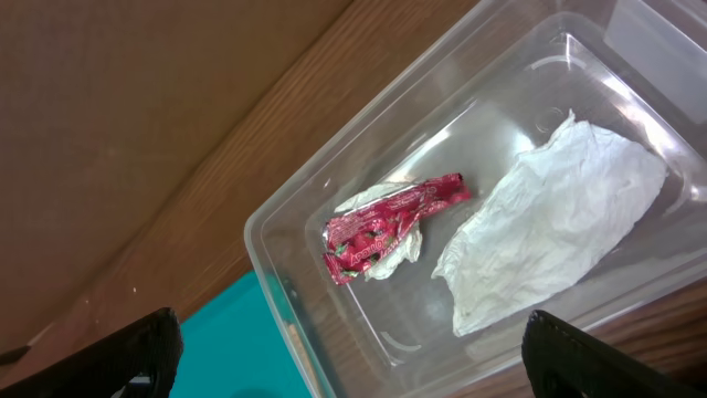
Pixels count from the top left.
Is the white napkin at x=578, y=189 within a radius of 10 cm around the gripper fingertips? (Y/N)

N

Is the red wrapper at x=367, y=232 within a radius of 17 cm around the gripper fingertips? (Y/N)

N

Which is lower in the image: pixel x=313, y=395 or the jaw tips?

pixel x=313, y=395

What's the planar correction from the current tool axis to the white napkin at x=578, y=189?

16.7 cm right, 3.2 cm down

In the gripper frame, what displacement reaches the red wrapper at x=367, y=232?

1.3 cm right, 8.7 cm down, 20.1 cm forward

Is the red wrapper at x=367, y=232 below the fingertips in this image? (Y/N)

N

